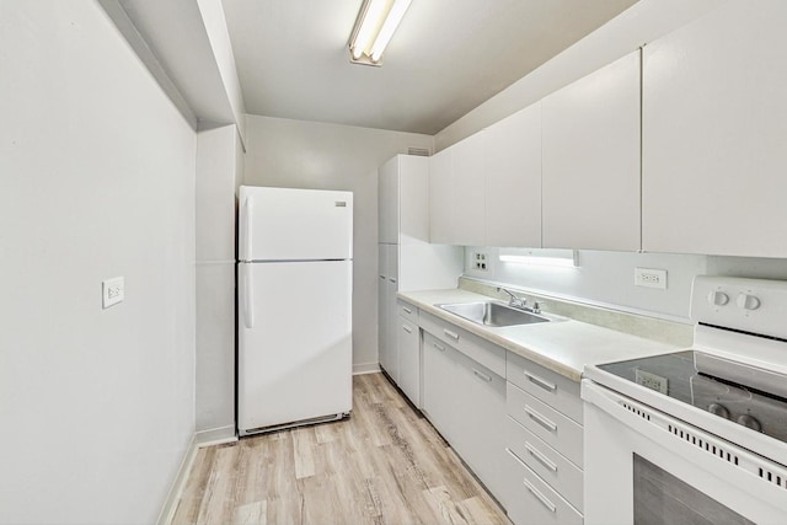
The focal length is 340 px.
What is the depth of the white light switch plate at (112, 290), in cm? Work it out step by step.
Edge pixels: (113, 277), (113, 306)
Real size: about 9.7 cm
Size in the image = 306 - 277 = 29 px
Distance from the camera = focal length * real size / size in the image = 340 * 9.7 / 29 = 113.7 cm
